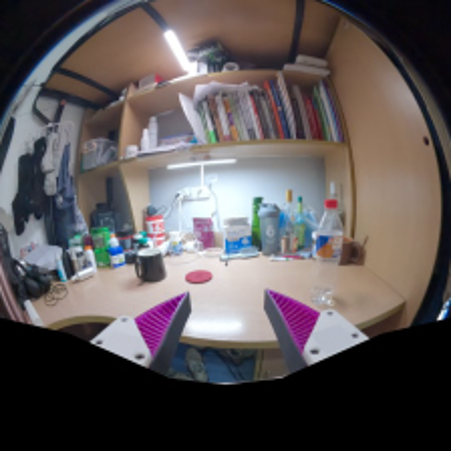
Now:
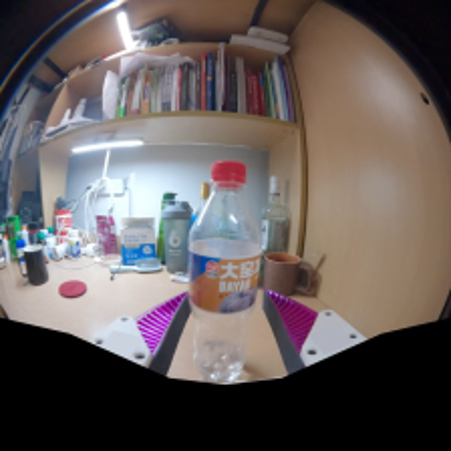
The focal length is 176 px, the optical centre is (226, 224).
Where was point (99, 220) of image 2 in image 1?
[195, 222]
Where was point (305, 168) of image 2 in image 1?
[353, 176]
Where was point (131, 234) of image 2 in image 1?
[233, 230]
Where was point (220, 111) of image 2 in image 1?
[295, 139]
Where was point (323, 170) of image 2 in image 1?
[364, 179]
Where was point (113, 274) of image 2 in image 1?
[226, 262]
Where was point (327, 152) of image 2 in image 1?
[366, 167]
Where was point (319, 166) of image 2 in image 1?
[362, 176]
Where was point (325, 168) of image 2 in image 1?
[366, 178]
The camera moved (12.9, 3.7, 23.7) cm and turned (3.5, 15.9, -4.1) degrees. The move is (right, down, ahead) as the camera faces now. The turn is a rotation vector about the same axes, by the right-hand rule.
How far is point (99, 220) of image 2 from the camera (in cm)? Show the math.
In image 1: (195, 222)
Lens distortion: too large to triangulate
Depth: about 56.4 cm
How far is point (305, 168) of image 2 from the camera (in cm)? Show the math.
In image 1: (353, 176)
Lens distortion: too large to triangulate
Depth: about 46.1 cm
